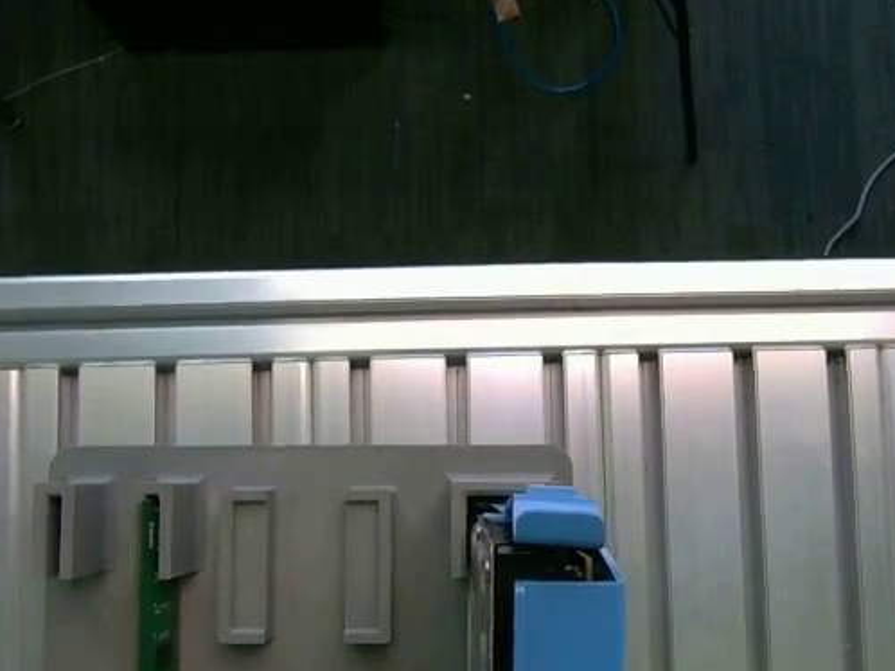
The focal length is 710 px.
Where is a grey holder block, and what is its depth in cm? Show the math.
Pixel: (369, 504)
Edge pixels: (365, 643), (368, 486)
Apparent size = sqrt((368 - 365)**2 + (643 - 486)**2) = 157 px
Physical size ~ 5.9 cm
Depth = focal length * physical size / apparent size = 710 * 5.9 / 157 = 26.7 cm
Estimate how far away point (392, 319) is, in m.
0.293
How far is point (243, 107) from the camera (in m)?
1.130
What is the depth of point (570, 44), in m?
1.156
